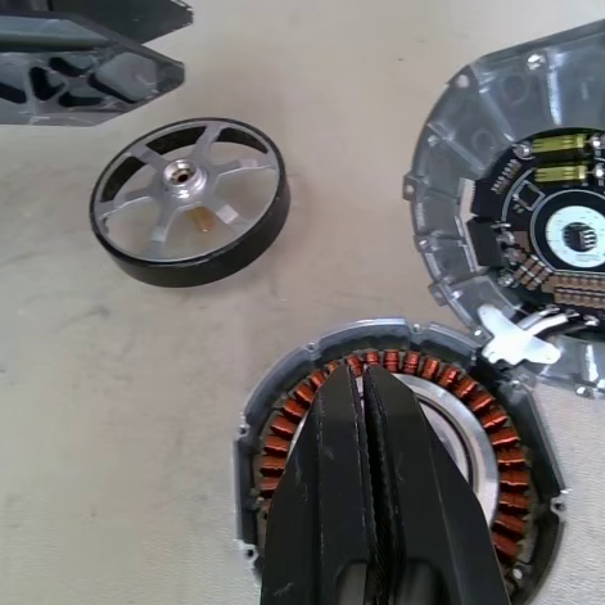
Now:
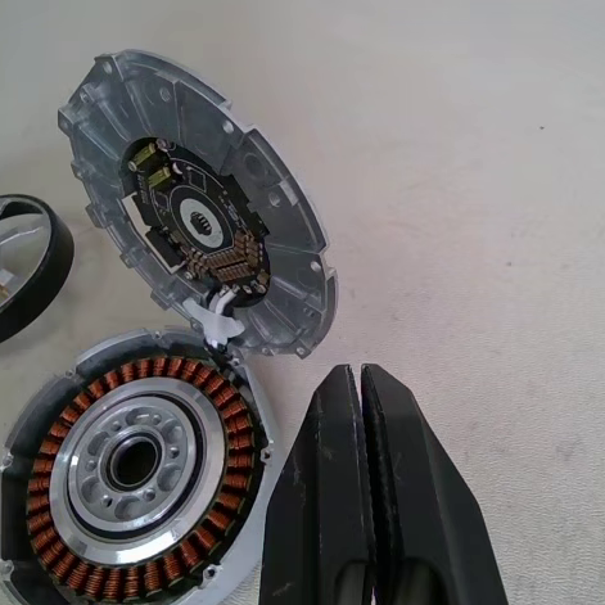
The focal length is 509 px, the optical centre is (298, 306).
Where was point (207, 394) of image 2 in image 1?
[471, 410]
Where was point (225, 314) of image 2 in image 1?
[541, 336]
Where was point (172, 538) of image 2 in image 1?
hidden
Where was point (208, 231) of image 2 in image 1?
[585, 248]
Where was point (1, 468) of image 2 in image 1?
[237, 436]
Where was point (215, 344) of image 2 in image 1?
[493, 359]
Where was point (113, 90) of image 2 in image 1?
[587, 62]
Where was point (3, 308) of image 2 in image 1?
[225, 250]
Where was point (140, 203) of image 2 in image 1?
[485, 189]
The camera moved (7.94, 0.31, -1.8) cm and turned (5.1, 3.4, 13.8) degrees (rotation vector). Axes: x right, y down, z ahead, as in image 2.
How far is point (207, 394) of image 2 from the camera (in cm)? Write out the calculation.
Match in image 1: (471, 410)
Lens distortion: small
Corrected for the turn = (471, 410) rotated by (-5.1, -3.4, -13.8) degrees = (466, 414)
Parallax in x = 466 - 207 = 259 px
Pixels from centre = 466 - 298 = 168 px
Depth = (focal length · move right - pixels from centre · move ahead) / parallax = (509 · 7.94 - 168 · (-1.8)) / 259 = (4041.46 - (-302.4)) / 259 = 4343.86 / 259 = 16.8 cm
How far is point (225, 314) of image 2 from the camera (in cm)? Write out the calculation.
Match in image 1: (541, 336)
Lens distortion: small
Corrected for the turn = (541, 336) rotated by (-5.1, -3.4, -13.8) degrees = (512, 326)
Parallax in x = 512 - 225 = 287 px
Pixels from centre = 512 - 298 = 214 px
Depth = (focal length · move right - pixels from centre · move ahead) / parallax = (509 · 7.94 - 214 · (-1.8)) / 287 = (4041.46 - (-385.2)) / 287 = 4426.66 / 287 = 15.4 cm
